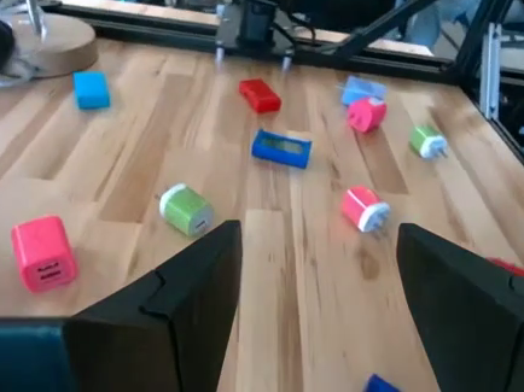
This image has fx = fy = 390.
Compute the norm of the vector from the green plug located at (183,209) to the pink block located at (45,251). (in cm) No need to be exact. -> Around 10 cm, point to point.
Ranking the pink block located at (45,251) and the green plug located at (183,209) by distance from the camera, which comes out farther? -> That's the green plug.
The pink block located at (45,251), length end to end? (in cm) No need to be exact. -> Estimated 5 cm.
